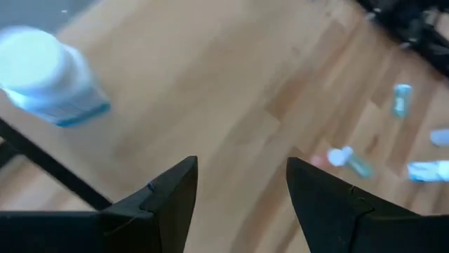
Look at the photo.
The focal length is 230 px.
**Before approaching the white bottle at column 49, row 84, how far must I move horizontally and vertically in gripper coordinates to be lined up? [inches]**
left: 4.6 / up: 1.3

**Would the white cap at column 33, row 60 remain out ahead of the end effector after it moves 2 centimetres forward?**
Yes

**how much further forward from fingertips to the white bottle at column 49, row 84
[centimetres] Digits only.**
3.8

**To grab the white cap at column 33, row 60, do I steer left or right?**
left

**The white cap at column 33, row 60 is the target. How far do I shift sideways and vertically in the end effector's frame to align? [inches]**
left: 4.9 / up: 1.9

